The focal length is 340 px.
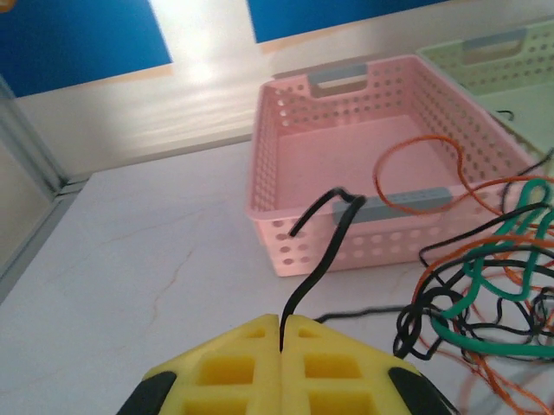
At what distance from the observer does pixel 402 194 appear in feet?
0.772

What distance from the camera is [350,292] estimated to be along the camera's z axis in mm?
280

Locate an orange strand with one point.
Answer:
(415, 144)

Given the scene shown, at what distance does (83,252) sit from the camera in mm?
391

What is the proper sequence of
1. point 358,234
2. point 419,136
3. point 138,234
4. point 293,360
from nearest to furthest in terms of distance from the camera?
point 293,360
point 358,234
point 138,234
point 419,136

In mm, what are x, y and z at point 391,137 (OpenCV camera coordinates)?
(149, -90, 444)

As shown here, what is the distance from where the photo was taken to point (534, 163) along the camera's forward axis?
0.232m

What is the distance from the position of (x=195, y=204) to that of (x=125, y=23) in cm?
26.5

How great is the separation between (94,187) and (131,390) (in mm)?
351

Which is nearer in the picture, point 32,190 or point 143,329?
point 143,329

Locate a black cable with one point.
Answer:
[325, 262]

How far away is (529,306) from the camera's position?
0.239 m

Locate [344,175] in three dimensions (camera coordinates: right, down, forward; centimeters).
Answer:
(7.9, -3.8, 40.0)

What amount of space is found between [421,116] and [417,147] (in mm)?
49

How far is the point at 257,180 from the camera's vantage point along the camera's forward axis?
307mm

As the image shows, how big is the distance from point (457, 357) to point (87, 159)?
1.951ft

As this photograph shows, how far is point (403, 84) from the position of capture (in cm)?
45.6

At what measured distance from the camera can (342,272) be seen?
11.69 inches

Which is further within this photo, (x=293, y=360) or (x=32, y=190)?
(x=32, y=190)
